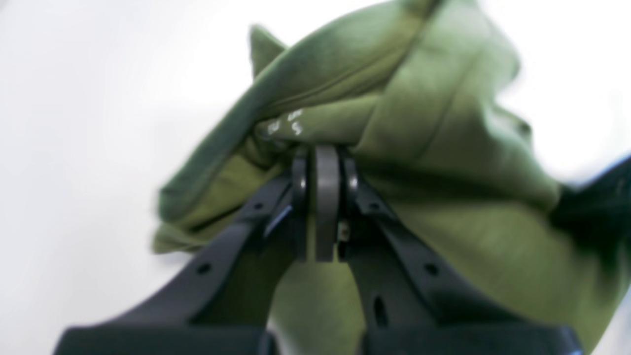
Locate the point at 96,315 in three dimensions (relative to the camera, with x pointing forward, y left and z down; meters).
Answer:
(0.174, 0.148, 0.089)

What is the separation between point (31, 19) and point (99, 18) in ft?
0.298

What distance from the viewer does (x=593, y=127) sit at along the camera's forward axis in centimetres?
14.3

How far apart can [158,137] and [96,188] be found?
5.9cm

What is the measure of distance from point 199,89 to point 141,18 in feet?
0.277

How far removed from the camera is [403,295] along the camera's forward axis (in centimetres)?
6.1

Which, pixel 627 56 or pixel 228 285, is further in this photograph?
pixel 627 56

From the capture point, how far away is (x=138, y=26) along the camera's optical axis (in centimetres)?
20.3

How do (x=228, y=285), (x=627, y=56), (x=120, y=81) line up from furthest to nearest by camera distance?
(x=120, y=81) > (x=627, y=56) > (x=228, y=285)

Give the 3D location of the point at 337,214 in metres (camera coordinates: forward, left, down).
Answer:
(0.093, -0.006, 0.012)

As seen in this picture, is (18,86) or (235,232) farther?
(18,86)

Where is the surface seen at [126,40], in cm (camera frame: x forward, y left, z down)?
(20.3, 14.9, -10.8)

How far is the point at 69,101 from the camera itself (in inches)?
8.14

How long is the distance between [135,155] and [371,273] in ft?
0.606

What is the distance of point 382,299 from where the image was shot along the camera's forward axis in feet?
0.240

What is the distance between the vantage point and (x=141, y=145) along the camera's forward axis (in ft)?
0.611

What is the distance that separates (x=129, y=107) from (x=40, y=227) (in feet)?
0.365

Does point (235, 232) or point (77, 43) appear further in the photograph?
point (77, 43)

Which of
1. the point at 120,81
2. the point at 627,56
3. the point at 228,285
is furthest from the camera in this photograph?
the point at 120,81

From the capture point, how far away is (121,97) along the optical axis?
0.196 metres

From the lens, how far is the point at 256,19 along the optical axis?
0.603 ft

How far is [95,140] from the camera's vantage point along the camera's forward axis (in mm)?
195

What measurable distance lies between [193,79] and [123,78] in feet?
0.196
